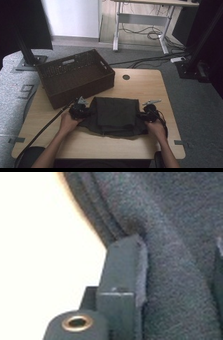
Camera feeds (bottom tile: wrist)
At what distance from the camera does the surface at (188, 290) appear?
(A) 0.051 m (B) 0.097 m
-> B
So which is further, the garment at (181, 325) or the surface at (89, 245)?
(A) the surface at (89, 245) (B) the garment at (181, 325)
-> A
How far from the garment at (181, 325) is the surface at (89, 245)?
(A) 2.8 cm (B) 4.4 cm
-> B
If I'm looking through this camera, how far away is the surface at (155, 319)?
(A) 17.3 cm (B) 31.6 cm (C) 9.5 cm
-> C
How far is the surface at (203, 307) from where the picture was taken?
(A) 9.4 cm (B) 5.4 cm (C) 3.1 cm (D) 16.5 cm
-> A
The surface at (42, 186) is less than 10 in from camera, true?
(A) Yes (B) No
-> A
